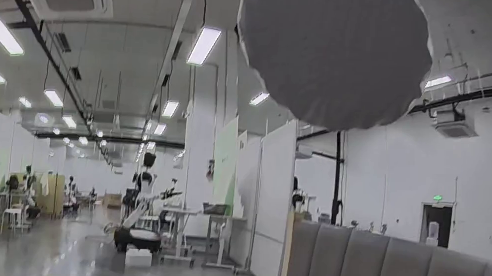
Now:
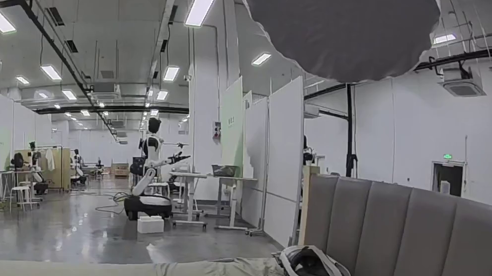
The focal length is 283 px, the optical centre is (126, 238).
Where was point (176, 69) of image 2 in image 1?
[176, 104]
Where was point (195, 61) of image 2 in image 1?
[194, 97]
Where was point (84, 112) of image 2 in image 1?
[82, 140]
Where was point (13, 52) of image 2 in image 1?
[19, 73]
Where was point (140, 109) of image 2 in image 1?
[138, 142]
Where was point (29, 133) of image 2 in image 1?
[26, 156]
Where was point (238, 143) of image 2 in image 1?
[230, 182]
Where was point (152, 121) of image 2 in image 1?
[148, 156]
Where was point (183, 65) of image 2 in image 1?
[182, 100]
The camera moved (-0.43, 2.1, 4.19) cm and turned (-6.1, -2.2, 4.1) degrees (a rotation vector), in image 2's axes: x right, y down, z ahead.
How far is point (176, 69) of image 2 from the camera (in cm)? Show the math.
In image 1: (176, 104)
Lens distortion: too large to triangulate
Depth by eye ≈ 621.9 cm
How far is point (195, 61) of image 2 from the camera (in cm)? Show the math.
In image 1: (194, 97)
Lens distortion: too large to triangulate
Depth by eye ≈ 529.2 cm
